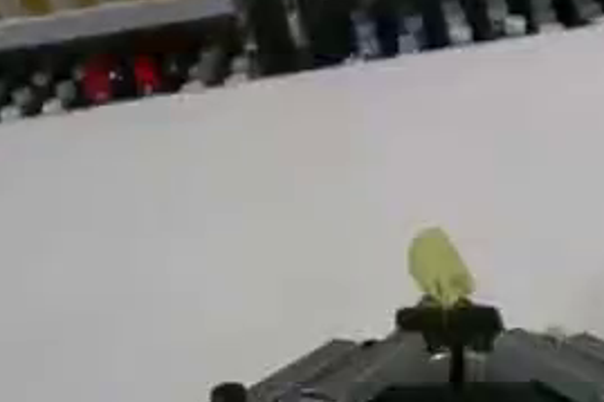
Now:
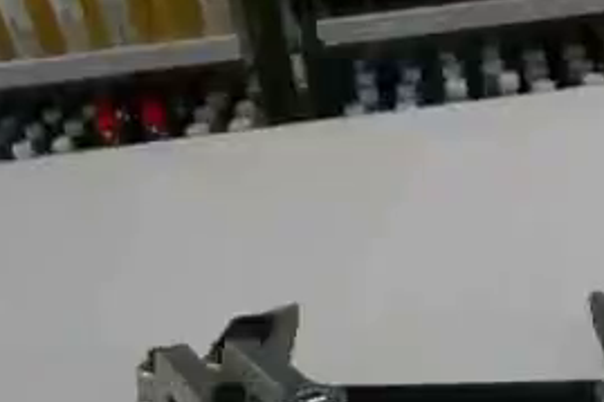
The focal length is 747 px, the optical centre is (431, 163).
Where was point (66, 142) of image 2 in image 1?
[56, 105]
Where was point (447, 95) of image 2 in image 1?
[452, 41]
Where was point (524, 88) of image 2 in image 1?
[532, 31]
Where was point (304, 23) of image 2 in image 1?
out of view
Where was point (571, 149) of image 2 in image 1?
[587, 94]
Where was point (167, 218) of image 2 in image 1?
[149, 183]
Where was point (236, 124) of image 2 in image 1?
[232, 80]
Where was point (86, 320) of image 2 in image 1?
[61, 297]
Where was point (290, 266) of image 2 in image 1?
[282, 231]
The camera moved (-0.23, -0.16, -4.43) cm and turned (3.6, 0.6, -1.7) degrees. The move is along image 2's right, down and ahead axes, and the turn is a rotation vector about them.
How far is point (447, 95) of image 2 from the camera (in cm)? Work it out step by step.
Match in image 1: (452, 41)
Lens distortion: small
Without the rotation = (452, 41) rotated by (-3.6, -0.6, 1.7) degrees = (447, 89)
Disparity in y = 89 − 95 = -6 px, too small to triangulate
Estimated depth ≈ 114.1 cm
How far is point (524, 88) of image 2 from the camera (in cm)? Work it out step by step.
Match in image 1: (532, 31)
Lens distortion: small
Without the rotation = (532, 31) rotated by (-3.6, -0.6, 1.7) degrees = (526, 82)
Disparity in y = 82 − 88 = -6 px, too small to triangulate
Estimated depth ≈ 121.3 cm
